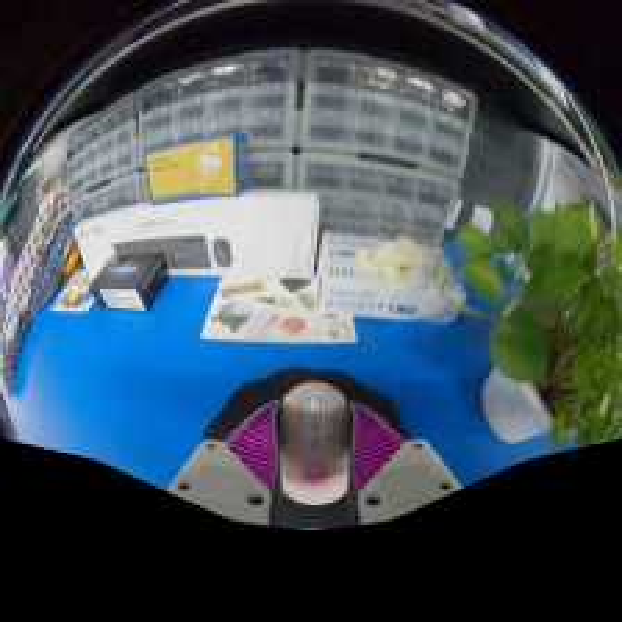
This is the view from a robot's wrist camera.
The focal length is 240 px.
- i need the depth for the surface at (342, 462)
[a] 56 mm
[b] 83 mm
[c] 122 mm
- [c] 122 mm
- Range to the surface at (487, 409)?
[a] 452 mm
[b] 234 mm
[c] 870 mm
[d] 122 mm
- [b] 234 mm
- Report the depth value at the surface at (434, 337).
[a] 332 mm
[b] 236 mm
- [a] 332 mm
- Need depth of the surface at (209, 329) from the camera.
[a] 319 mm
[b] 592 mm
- [a] 319 mm
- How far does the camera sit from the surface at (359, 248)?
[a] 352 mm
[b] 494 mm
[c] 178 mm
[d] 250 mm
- [a] 352 mm
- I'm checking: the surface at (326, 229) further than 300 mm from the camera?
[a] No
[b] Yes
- [b] Yes
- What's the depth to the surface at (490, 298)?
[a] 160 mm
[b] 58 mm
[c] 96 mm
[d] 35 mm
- [a] 160 mm
